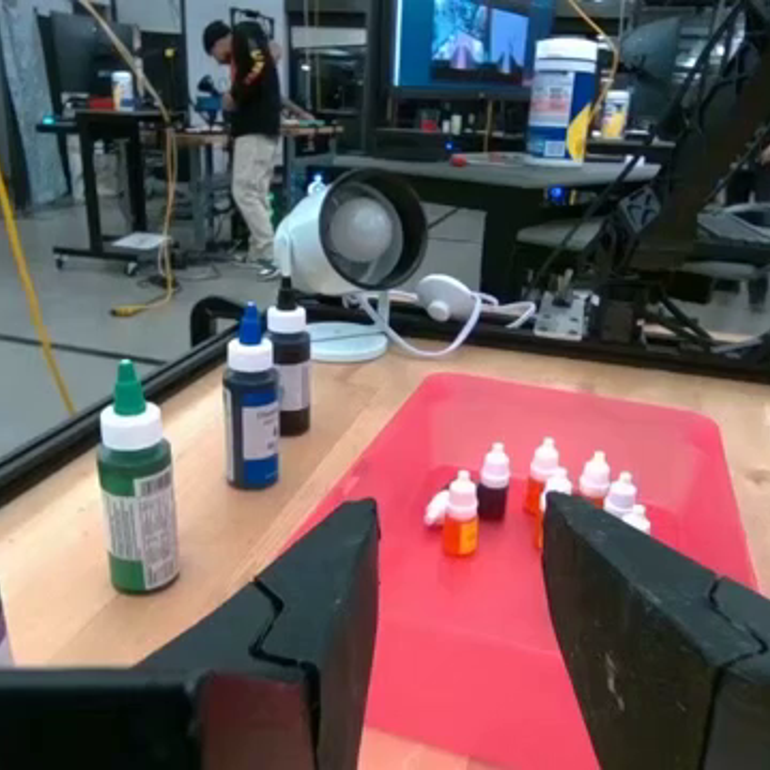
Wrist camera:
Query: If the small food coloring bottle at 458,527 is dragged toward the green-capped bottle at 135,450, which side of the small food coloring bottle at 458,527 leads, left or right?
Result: Left.
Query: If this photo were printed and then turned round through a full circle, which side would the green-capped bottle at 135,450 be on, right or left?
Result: Left.
